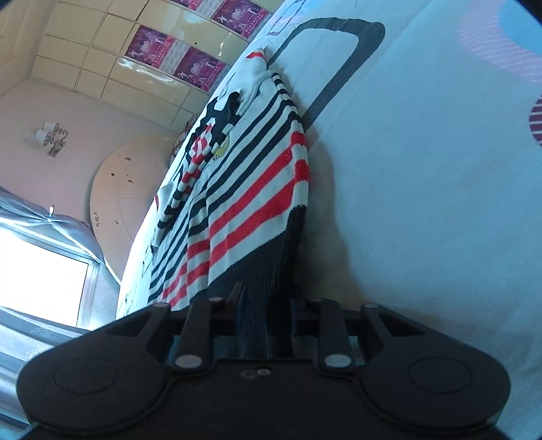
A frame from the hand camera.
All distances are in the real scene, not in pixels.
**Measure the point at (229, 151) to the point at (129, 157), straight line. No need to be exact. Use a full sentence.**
Between the point at (229, 151) and the point at (129, 157), the distance is 206 centimeters.

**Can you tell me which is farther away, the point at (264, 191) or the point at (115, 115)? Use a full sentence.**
Checking the point at (264, 191) against the point at (115, 115), the farther from the camera turns out to be the point at (115, 115).

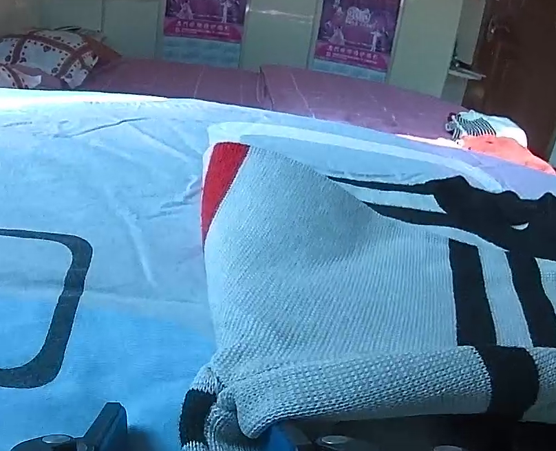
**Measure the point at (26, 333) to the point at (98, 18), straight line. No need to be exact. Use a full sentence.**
Between the point at (26, 333) and the point at (98, 18), the distance is 254 centimeters.

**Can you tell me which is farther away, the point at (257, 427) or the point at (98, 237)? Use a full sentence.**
Checking the point at (257, 427) against the point at (98, 237), the farther from the camera turns out to be the point at (98, 237).

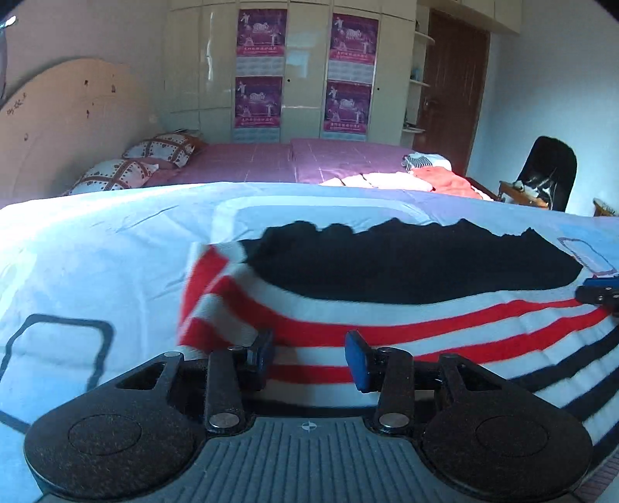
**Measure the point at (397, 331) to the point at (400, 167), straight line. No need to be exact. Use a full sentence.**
Between the point at (397, 331) and the point at (400, 167), the distance is 143 centimeters.

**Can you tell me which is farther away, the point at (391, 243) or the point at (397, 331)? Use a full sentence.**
Checking the point at (391, 243) against the point at (397, 331), the farther from the camera turns out to be the point at (391, 243).

